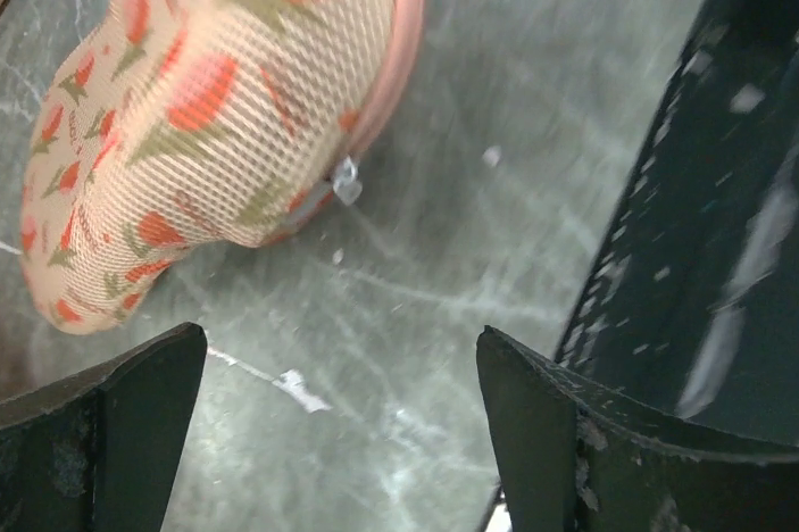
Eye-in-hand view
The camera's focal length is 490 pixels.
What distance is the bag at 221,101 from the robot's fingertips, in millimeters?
About 77 mm.

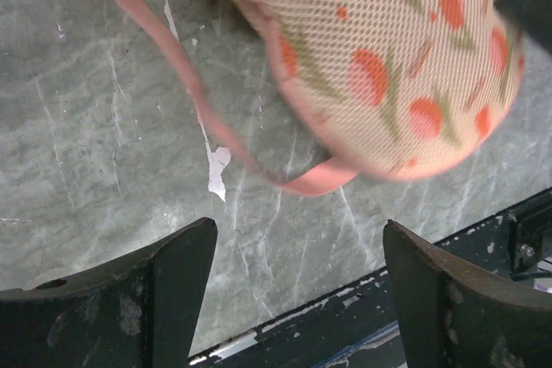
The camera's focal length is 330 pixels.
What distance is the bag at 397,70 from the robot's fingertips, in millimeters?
About 95 mm.

